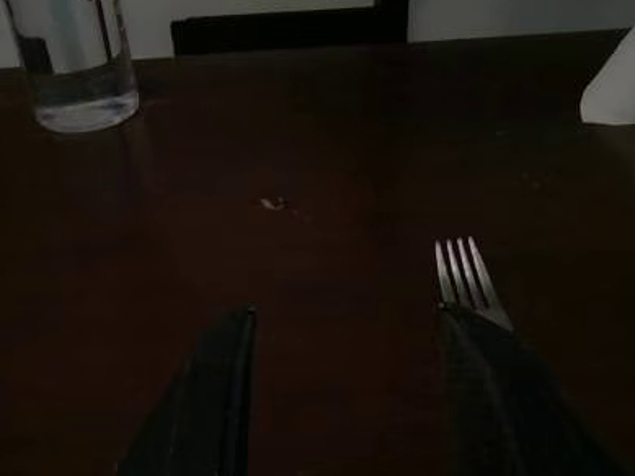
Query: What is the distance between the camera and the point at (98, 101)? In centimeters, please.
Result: Approx. 42.2 centimeters
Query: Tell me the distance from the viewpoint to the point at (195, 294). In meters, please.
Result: Approx. 0.278 meters
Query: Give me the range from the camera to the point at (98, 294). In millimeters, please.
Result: Approx. 279 millimeters
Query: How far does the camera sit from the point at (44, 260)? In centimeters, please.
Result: Approx. 30.2 centimeters
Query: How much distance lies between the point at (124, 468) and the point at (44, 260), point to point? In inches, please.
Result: Approx. 9.9 inches
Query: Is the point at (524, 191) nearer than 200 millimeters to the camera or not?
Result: No
